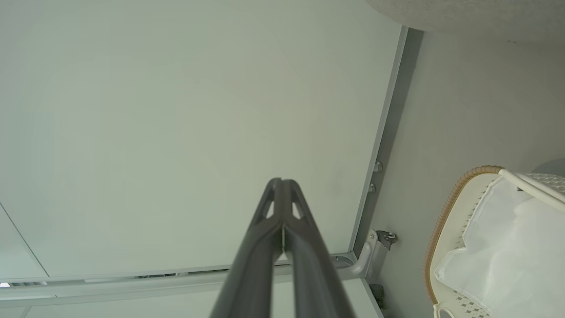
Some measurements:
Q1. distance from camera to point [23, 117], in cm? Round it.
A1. Around 59 centimeters.

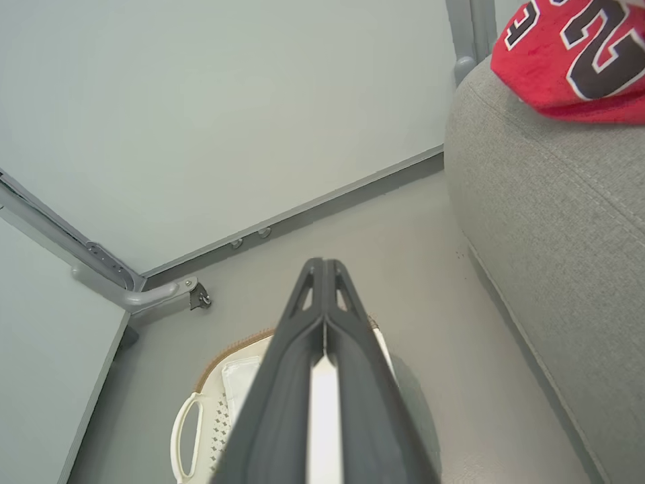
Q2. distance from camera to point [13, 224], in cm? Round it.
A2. Around 64 centimeters.

